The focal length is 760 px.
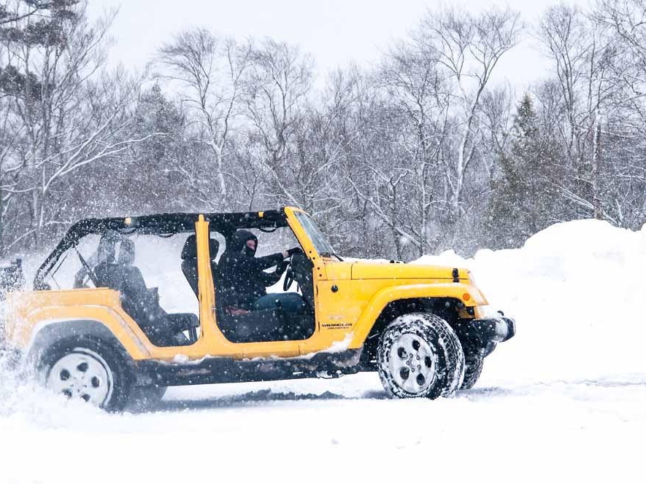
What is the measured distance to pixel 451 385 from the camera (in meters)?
6.36

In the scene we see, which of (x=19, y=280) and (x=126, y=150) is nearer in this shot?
(x=19, y=280)

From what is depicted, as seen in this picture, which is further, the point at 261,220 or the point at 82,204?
the point at 82,204

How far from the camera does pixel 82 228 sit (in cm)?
723

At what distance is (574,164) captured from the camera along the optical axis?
3229cm

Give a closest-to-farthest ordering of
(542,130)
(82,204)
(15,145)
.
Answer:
(15,145), (82,204), (542,130)

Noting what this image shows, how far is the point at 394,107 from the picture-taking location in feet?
115

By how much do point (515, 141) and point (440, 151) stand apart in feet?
21.9

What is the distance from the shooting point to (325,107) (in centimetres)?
3531

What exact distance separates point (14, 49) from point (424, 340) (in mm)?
24252

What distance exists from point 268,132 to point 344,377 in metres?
26.7

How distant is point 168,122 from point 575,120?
1996 cm

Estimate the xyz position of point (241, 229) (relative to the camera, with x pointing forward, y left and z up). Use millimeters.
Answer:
(7146, 765, 114)

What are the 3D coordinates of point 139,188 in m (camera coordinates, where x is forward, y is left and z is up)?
(34.38, 8.33, 2.44)

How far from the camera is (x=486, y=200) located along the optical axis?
38904 millimetres

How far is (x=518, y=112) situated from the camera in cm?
4351

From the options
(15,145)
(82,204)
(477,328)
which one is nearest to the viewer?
(477,328)

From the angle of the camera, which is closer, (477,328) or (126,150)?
(477,328)

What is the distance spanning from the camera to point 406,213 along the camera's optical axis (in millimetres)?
35857

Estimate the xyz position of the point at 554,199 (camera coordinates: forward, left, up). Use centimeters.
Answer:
(3429, -1047, 193)

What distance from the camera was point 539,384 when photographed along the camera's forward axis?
749cm

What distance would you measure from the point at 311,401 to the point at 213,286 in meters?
1.42

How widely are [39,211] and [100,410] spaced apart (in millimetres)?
24312
